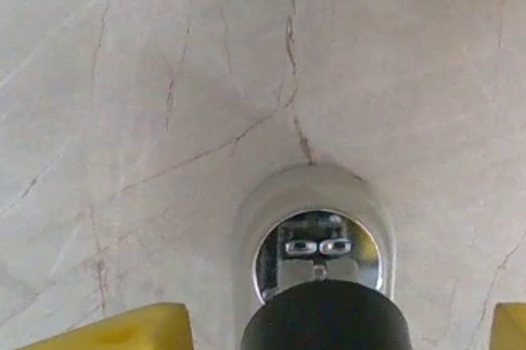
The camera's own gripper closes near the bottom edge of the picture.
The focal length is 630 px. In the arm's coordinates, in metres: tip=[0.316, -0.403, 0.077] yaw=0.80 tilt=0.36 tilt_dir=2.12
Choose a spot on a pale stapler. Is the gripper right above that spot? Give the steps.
Pale stapler: pixel (314, 250)
Going straight down, the gripper lands at: (341, 337)
Error right in the picture ≈ -0.001 m
Error up in the picture ≈ 0.000 m
Picture right, in the arm's axes = (cos(yaw), sin(yaw)) = (cos(0.80), sin(0.80)) = (0.697, 0.717)
Picture up, in the arm's axes = (-sin(yaw), cos(yaw)) = (-0.717, 0.697)
Move = error right × picture right + error up × picture up = -0.001 × (0.697, 0.717) + 0.000 × (-0.717, 0.697) = (-0.001, -0.001) m
New position = tip + move = (0.316, -0.403) + (-0.001, -0.001) = (0.315, -0.404) m
Length of the move = √((-0.001)² + (-0.001)²) = 0.001 m
Lined up (within 0.02 m)? 0.001 < 0.02, so yes
